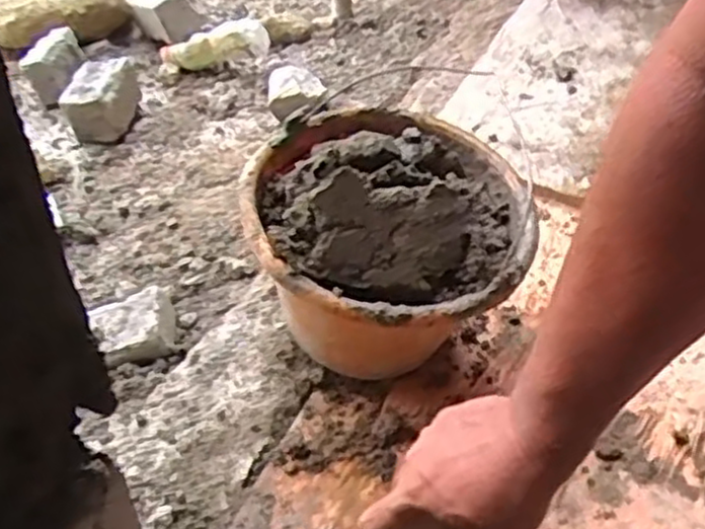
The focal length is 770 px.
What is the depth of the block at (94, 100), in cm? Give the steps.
Opposite edges: (99, 60), (99, 144)
Real size ≈ 12.5 cm
Apparent size = 144 − 60 = 84 px
Distance = focal length × real size ÷ apparent size = 770 × 12.5 ÷ 84 = 114.6 cm
